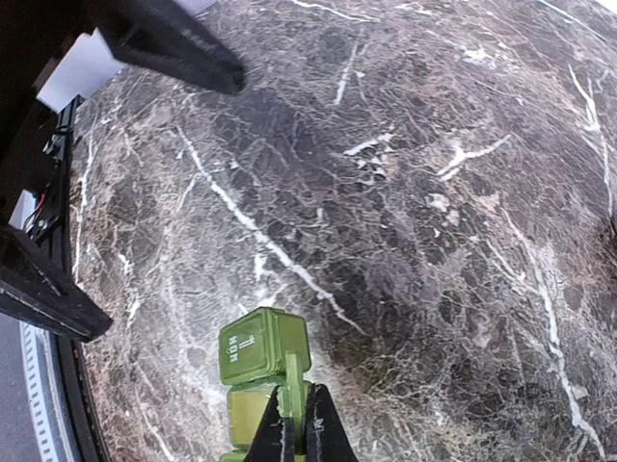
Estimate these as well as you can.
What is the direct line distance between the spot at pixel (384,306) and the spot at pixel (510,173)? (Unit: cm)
I get 13 cm.
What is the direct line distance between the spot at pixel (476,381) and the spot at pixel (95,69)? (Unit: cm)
I get 67 cm.
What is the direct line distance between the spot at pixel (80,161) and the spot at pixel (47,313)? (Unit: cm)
I get 42 cm.
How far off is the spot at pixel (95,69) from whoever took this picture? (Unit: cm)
Somewhere near 47 cm.
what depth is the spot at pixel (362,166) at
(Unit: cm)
24 cm.
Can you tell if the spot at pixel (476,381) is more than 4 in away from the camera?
Yes.
